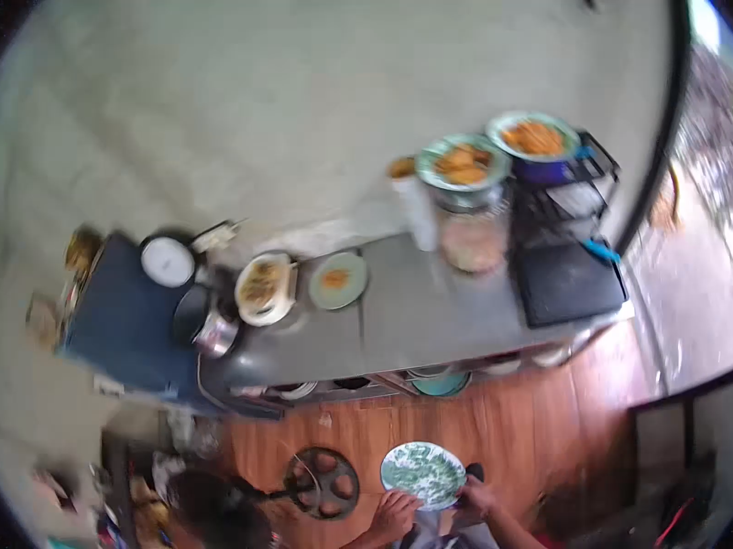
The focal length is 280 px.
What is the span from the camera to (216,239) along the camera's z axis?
86.6cm

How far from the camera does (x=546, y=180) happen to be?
583 mm

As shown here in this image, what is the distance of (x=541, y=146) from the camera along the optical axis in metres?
0.480

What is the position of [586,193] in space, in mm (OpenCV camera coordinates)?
(616, -230, 588)

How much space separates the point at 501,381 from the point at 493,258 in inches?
33.21

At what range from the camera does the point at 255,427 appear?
1.581 meters

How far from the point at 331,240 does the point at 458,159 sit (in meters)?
0.564

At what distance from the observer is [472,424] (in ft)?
3.967

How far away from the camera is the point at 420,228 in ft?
2.613

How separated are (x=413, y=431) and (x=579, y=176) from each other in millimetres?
1368

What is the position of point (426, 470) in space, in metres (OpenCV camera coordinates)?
(0.148, 0.498, 0.578)

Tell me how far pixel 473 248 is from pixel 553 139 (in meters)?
0.359

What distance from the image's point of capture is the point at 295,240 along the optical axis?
99.4 centimetres

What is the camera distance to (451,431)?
1.233 meters

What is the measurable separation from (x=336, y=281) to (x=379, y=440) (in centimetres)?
97.9

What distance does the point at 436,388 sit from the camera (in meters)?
1.130

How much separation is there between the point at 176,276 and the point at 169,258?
76 mm

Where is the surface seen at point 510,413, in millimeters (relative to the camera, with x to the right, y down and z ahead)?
(727, 708, 1173)
